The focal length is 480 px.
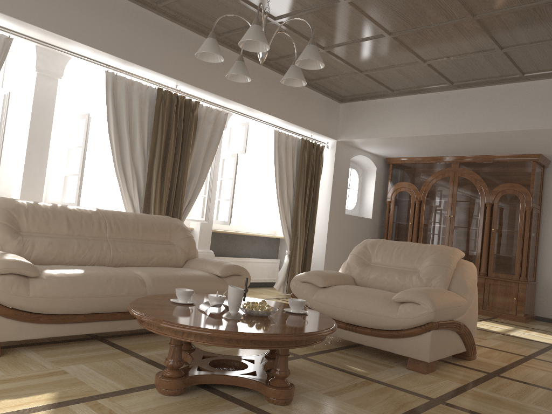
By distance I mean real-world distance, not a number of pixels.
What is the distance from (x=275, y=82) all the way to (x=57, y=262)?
3612mm

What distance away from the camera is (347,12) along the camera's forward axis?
170 inches

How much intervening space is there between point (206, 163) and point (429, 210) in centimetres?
385

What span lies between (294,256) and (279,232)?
1.07 meters

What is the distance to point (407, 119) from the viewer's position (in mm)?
6347

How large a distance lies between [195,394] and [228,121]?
4.68 meters

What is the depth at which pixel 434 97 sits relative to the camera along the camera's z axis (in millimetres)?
6130

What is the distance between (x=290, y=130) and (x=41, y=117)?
122 inches

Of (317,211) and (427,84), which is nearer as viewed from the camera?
(427,84)

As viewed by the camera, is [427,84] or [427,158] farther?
[427,158]

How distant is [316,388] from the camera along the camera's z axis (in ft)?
8.88

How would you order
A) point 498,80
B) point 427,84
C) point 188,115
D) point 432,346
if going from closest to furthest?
point 432,346, point 188,115, point 498,80, point 427,84

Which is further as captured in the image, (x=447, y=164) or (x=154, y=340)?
(x=447, y=164)

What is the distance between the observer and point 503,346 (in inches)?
181

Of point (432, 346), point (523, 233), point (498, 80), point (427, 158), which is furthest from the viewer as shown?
point (427, 158)

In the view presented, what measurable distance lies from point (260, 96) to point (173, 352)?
4.01 meters

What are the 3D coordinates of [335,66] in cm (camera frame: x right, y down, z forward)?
(71, -168, 572)

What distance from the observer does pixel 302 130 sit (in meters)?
6.63

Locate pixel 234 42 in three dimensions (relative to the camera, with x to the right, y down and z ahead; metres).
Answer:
(-0.46, -1.82, 5.30)

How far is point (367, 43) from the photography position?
4953 millimetres

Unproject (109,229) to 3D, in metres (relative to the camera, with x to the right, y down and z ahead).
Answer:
(-1.32, 0.18, 3.78)

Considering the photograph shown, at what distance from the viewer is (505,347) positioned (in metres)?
4.55

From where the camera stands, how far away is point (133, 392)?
7.73 ft
